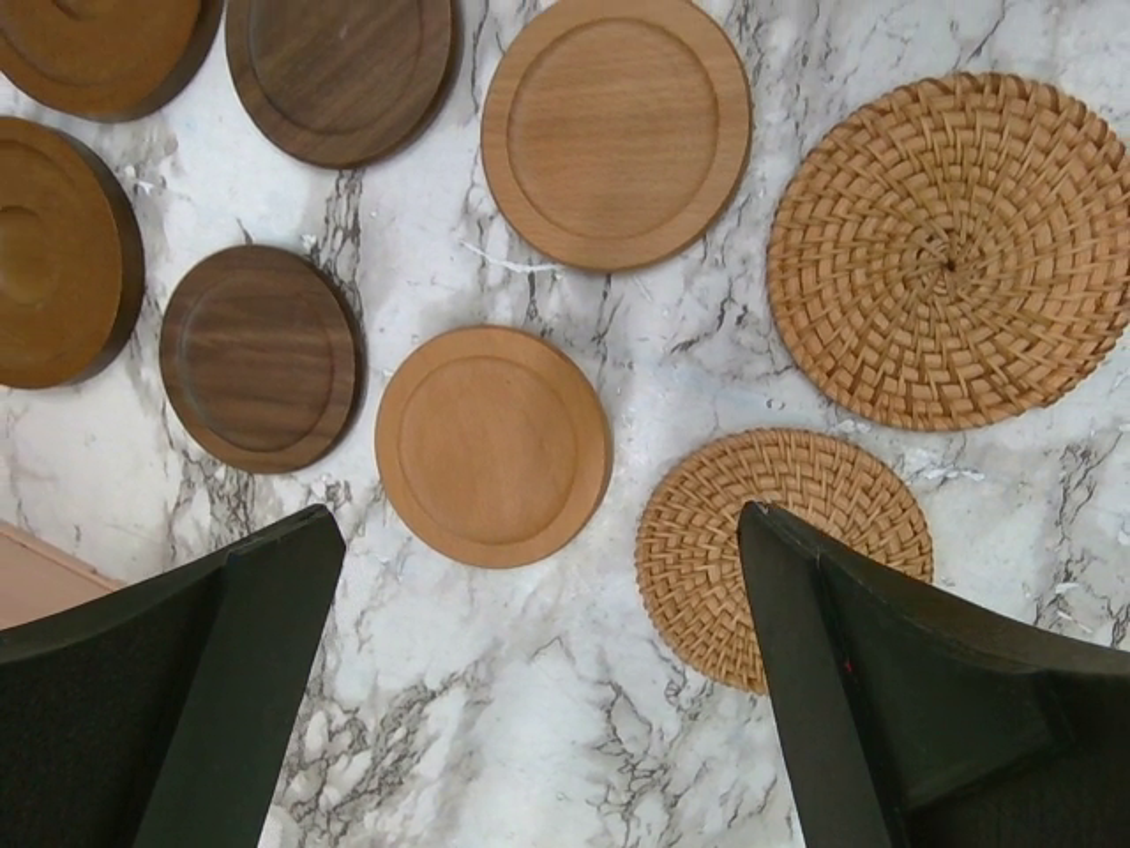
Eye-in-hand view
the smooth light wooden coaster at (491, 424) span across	8.9 centimeters
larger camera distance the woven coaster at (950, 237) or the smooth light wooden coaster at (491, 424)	the smooth light wooden coaster
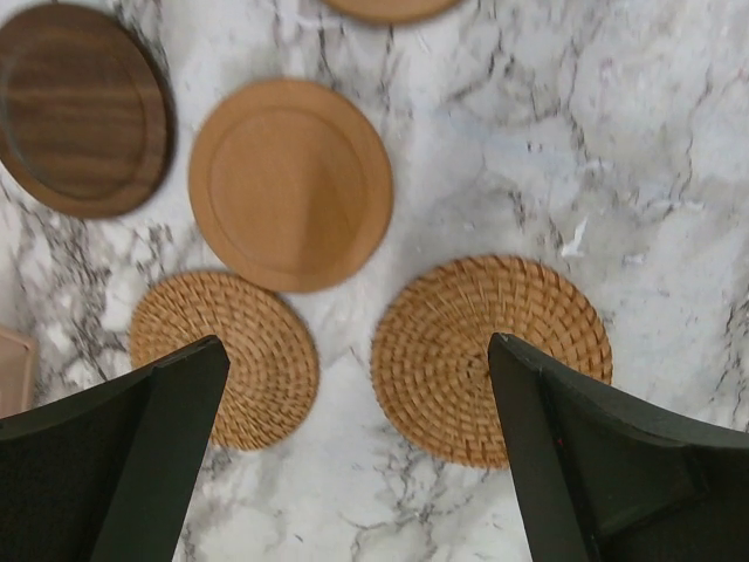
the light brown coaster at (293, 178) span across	8.8 centimeters
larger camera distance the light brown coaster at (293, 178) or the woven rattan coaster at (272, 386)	the woven rattan coaster
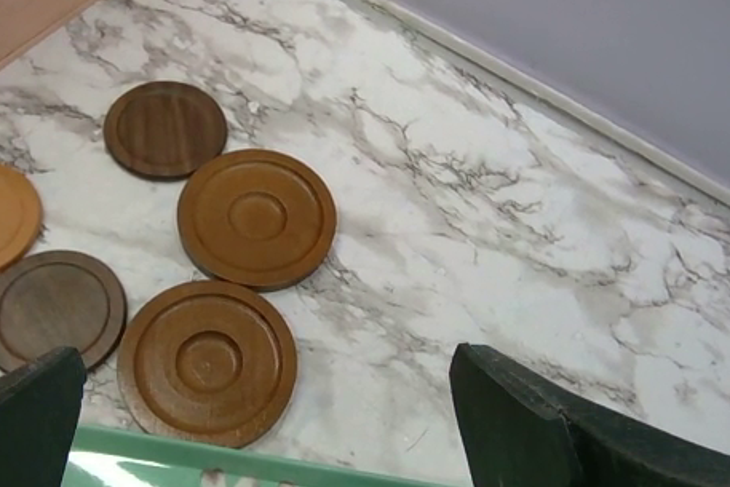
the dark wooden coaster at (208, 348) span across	10.9 centimeters
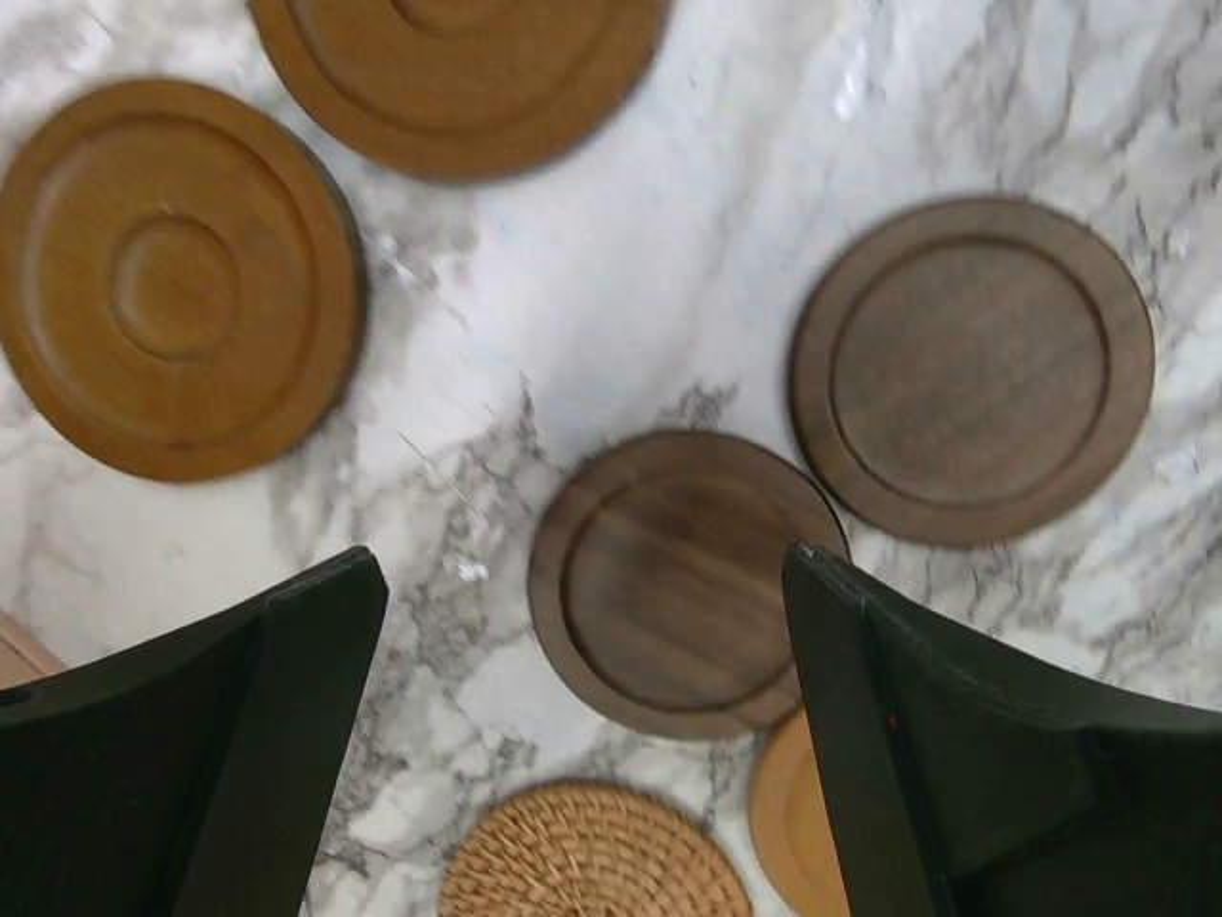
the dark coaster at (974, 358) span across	8.9 centimeters
